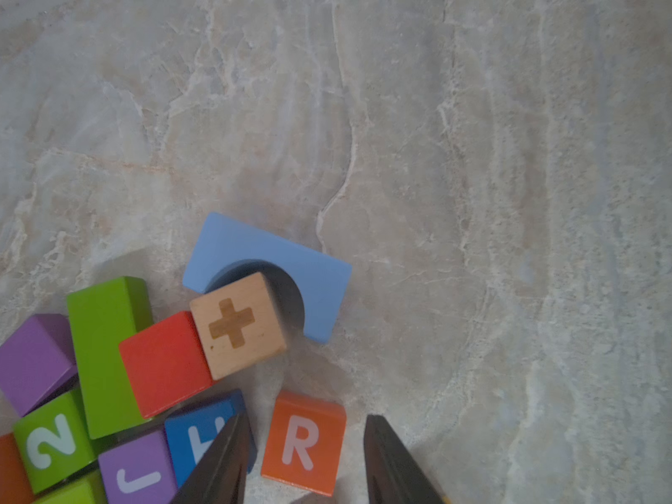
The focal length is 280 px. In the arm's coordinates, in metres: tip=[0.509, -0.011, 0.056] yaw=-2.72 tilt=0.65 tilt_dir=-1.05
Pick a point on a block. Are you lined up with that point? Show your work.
Block: at (308, 424)
Going straight down, the gripper lands at: (310, 409)
Error right in the picture ≈ 0.000 m
Error up in the picture ≈ -0.005 m
Picture right, in the arm's axes = (cos(yaw), sin(yaw)) = (cos(-2.72), sin(-2.72)) = (-0.912, -0.409)
Picture up, in the arm's axes = (-sin(yaw), cos(yaw)) = (0.409, -0.912)
Move = error right × picture right + error up × picture up = 0.000 × (-0.912, -0.409) + (-0.005) × (0.409, -0.912) = (-0.002, 0.005) m
Target = tip + move = (0.509, -0.011) + (-0.002, 0.005) = (0.507, -0.006) m
Length of the move = √((-0.002)² + 0.005²) = 0.005 m
Lined up (within 0.02 m)? 0.005 < 0.02, so yes
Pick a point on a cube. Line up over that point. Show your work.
Cube: at (30, 364)
Going straight down, the gripper lands at: (310, 409)
Error right in the picture ≈ -0.125 m
Error up in the picture ≈ 0.014 m
Picture right, in the arm's axes = (cos(yaw), sin(yaw)) = (cos(-2.72), sin(-2.72)) = (-0.912, -0.409)
Picture up, in the arm's axes = (-sin(yaw), cos(yaw)) = (0.409, -0.912)
Move = error right × picture right + error up × picture up = -0.125 × (-0.912, -0.409) + 0.014 × (0.409, -0.912) = (0.120, 0.038) m
Target = tip + move = (0.509, -0.011) + (0.120, 0.038) = (0.629, 0.027) m
Length of the move = √(0.120² + 0.038²) = 0.126 m
Lined up to begin with (within 0.02 m)? 0.126 ≥ 0.02, so no
